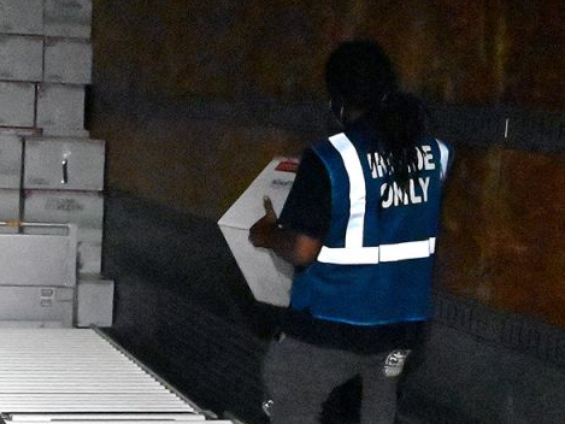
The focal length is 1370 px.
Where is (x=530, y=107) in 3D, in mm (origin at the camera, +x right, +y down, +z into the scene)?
(696, -290, 3977)

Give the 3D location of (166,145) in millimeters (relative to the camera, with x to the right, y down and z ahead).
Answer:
(-648, -373, 7669)

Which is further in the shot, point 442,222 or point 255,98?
point 255,98

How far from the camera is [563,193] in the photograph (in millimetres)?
3812

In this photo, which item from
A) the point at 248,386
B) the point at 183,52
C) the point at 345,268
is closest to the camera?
the point at 345,268

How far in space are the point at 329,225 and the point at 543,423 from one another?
0.81 m

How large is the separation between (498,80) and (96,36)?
532 cm

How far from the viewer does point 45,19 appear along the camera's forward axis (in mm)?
9019

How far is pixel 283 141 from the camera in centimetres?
591

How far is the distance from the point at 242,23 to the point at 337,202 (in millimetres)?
2696

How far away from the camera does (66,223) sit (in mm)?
8952

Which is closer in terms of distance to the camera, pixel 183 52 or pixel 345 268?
pixel 345 268

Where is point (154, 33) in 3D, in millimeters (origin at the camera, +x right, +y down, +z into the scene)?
(-734, -1021, 7892)

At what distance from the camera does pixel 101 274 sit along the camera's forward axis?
9.02 m

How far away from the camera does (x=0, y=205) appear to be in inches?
345

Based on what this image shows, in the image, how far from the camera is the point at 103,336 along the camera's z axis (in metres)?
6.48

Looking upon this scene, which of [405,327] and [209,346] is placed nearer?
[405,327]

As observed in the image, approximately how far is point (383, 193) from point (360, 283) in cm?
27

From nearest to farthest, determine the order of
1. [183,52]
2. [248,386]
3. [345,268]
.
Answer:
[345,268], [248,386], [183,52]

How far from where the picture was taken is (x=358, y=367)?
418 centimetres

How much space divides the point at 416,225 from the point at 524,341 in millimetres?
457

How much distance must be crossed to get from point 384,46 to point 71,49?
4555 millimetres

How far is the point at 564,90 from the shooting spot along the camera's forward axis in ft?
12.6
